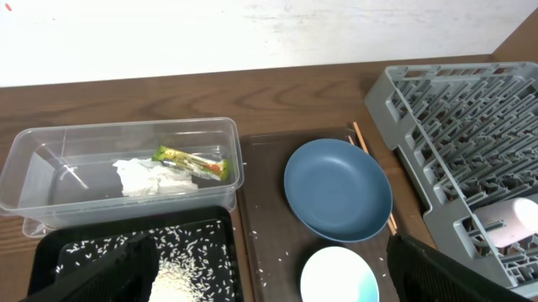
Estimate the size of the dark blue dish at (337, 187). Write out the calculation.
Physical span ≈ 20.2 cm
Opposite edges: (292, 154), (383, 226)
Apparent span = √((383 - 292)² + (226 - 154)²) = 116 px
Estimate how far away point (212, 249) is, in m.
0.441
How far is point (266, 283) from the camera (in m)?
0.427
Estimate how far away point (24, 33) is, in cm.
47.4
